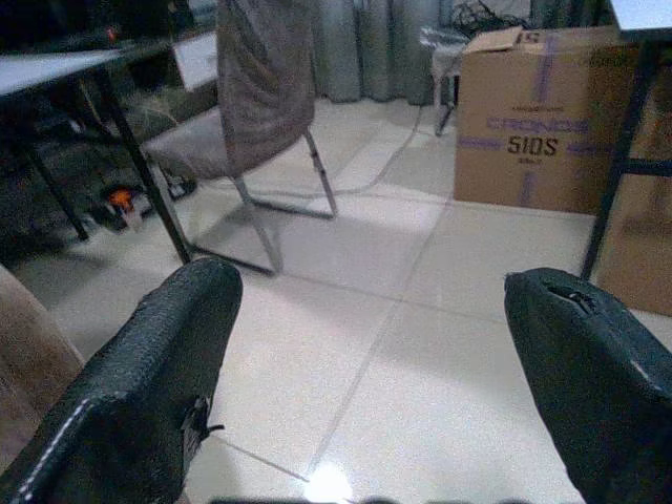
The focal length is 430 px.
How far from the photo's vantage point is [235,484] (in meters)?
0.881

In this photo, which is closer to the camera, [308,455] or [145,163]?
[308,455]

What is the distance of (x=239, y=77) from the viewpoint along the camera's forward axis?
1025 mm

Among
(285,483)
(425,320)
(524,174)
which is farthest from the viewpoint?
(524,174)

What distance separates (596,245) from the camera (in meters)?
0.831

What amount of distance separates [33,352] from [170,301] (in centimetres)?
55.8

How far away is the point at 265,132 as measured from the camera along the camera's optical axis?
1168 millimetres

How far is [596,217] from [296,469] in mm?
774

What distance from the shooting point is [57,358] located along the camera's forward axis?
1.733 feet

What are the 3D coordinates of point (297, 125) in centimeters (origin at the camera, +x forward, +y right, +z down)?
(129.0, -12.1, -38.1)

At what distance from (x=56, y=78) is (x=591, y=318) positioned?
1217 mm

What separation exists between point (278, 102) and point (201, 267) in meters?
1.138

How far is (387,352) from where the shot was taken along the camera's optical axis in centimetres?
107.6

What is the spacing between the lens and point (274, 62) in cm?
105.0

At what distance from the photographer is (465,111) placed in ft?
4.521

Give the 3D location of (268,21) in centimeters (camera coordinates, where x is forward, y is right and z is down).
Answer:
(97.0, -15.7, -52.3)

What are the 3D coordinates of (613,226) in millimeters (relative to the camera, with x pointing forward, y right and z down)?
(999, 643, -62)

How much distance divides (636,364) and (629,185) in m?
1.045

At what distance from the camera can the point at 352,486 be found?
837mm

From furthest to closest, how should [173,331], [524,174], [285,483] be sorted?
[524,174]
[285,483]
[173,331]

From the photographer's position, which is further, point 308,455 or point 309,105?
point 309,105

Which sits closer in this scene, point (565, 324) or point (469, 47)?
point (565, 324)

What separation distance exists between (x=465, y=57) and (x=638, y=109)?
67.8cm
